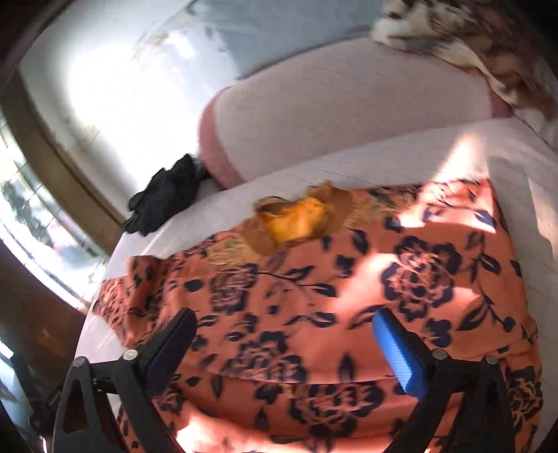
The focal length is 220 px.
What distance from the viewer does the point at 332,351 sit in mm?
136

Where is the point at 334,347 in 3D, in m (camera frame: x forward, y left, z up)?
(0.137, -0.037, -0.073)

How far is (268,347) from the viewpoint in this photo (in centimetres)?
16.1

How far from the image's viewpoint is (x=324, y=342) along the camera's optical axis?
5.66 inches

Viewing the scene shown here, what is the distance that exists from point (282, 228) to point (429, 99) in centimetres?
36.7

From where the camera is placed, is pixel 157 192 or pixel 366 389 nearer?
pixel 366 389

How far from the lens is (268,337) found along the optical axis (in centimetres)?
16.7

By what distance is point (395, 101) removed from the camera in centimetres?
28.3

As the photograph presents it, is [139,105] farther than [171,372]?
Yes

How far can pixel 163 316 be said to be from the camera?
0.800 ft

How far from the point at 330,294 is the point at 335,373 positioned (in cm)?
6.3

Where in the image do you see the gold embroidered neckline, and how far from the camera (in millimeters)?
(296, 219), 239 millimeters

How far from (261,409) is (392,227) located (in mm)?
188

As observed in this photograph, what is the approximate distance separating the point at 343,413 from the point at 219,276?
0.631 feet

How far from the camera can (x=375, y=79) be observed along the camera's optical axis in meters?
0.270

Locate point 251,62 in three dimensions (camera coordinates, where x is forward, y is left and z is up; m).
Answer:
(0.371, 0.075, 0.439)

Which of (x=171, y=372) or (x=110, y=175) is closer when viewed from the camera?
(x=171, y=372)

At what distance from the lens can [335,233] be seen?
198mm
